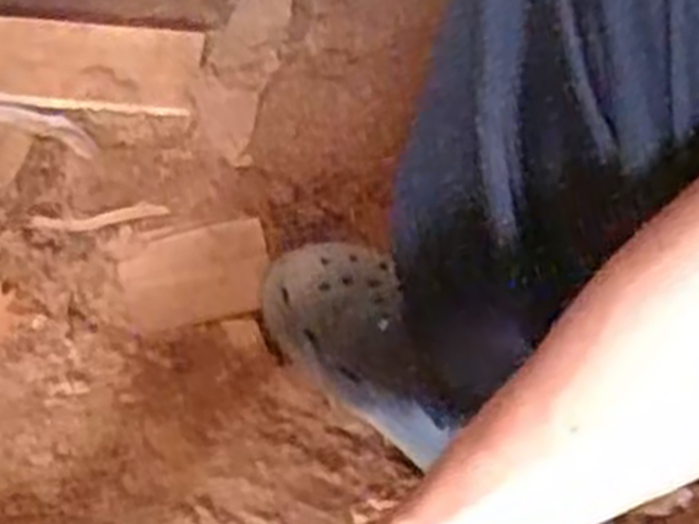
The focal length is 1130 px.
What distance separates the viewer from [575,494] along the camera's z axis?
44.8 centimetres

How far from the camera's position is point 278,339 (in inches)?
31.05

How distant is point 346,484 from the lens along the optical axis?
2.441 ft

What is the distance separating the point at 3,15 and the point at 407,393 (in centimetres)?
50.3

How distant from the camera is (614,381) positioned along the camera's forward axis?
16.66 inches

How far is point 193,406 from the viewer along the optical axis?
29.55 inches

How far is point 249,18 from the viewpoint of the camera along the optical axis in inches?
38.34

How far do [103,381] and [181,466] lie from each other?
83 mm

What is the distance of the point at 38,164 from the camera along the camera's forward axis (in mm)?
848

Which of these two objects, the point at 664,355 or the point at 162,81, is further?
the point at 162,81

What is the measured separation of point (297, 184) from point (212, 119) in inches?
3.59

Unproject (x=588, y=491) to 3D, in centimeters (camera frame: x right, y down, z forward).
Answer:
(8.6, 8.4, 44.7)

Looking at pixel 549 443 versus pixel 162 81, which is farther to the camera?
pixel 162 81

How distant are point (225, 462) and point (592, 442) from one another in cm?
33.9

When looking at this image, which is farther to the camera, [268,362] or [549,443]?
[268,362]

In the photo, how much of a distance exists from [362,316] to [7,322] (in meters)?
0.244

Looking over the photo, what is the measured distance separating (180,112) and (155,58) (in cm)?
6.6

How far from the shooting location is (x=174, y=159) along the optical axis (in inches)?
34.68

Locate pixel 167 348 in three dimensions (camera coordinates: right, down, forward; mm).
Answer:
(-125, 59, 774)

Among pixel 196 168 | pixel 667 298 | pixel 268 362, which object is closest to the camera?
pixel 667 298

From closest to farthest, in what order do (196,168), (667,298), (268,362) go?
(667,298)
(268,362)
(196,168)

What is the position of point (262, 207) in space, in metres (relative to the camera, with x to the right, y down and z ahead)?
(-0.067, -0.042, 0.867)

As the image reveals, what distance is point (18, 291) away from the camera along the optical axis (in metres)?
0.781
